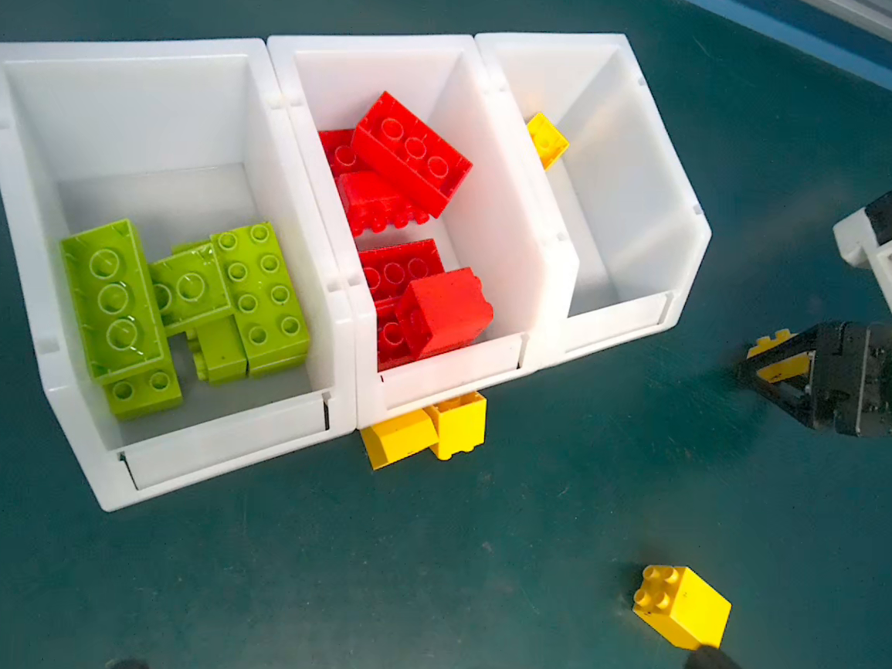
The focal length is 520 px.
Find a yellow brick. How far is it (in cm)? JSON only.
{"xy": [459, 418], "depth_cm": 29.4}
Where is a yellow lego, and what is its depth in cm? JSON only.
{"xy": [676, 601], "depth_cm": 30.6}
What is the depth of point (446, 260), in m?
0.346
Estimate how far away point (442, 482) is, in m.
0.309
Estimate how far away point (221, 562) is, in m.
0.262
